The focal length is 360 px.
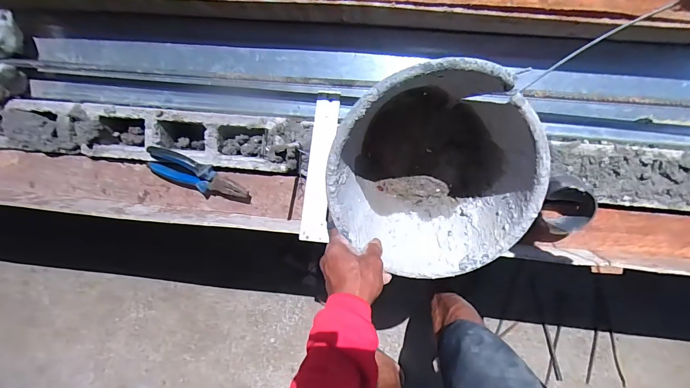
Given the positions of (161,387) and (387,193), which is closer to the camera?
(387,193)

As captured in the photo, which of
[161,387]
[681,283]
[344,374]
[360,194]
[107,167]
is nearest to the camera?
[344,374]

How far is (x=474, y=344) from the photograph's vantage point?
58.8 centimetres

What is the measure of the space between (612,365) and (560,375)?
0.15m

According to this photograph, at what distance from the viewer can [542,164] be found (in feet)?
1.35

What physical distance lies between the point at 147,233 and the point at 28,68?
643 millimetres

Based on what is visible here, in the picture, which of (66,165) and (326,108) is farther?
(66,165)

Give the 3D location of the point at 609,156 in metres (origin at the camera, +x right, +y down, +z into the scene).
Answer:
(0.422, -0.059, 0.577)

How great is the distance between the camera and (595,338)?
1053 millimetres

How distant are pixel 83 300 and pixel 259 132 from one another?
3.245ft

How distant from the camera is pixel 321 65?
0.61 m

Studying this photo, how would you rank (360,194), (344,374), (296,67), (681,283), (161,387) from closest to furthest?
(344,374), (360,194), (296,67), (681,283), (161,387)

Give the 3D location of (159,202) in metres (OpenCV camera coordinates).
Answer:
(-0.357, 0.017, 0.699)

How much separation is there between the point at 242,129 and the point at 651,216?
0.71 metres

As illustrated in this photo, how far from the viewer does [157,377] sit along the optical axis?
123.0cm

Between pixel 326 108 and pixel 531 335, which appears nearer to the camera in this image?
pixel 326 108

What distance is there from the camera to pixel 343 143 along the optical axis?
435mm

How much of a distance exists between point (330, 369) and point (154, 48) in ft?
1.97

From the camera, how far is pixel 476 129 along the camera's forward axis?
0.56 meters

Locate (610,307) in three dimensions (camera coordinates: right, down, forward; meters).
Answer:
(0.762, 0.326, 1.041)

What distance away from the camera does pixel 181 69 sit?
2.068 ft

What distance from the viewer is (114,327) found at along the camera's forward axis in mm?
1184

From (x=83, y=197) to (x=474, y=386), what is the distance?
762 mm
